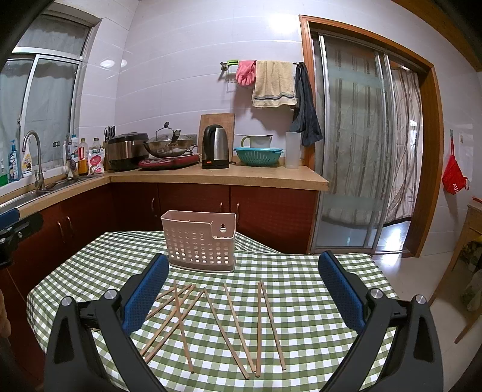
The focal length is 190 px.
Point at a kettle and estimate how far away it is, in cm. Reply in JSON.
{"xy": [214, 139], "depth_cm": 87.6}
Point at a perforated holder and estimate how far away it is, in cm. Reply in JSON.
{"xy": [199, 240], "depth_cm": 42.8}
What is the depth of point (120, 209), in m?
0.917
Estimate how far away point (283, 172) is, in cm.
85.6
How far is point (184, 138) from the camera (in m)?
0.988
